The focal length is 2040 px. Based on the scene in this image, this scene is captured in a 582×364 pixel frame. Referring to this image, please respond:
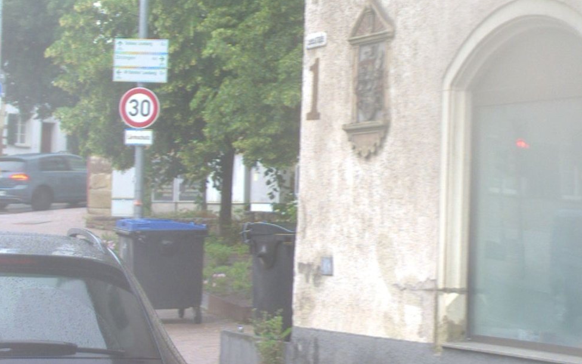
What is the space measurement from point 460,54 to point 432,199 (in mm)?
1077

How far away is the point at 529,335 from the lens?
47.1 ft

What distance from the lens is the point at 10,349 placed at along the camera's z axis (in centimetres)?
665

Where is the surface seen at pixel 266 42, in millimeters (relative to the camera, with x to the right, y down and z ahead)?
(-316, -1814, 26864)

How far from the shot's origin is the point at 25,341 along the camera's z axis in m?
6.69

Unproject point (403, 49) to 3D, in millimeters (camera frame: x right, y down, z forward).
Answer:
(845, -984, 15370)

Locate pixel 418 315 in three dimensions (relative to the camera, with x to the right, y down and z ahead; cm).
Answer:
(94, 97, 1498)

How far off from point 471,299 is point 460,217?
586 millimetres

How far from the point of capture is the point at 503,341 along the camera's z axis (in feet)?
45.7

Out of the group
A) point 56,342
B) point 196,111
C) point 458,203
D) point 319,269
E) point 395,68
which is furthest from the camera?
point 196,111

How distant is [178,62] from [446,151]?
1575 cm

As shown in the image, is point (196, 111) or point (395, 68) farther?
point (196, 111)

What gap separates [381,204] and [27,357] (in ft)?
30.0

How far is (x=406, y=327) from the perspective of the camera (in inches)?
597

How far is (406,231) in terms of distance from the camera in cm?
1518

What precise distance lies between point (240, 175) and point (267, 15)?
10.1 metres

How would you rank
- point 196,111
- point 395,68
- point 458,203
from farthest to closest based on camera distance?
1. point 196,111
2. point 395,68
3. point 458,203

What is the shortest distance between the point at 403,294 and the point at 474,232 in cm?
113

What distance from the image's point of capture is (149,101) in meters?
30.0

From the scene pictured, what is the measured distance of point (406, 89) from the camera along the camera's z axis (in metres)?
15.2

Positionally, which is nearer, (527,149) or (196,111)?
(527,149)

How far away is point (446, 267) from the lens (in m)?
14.5
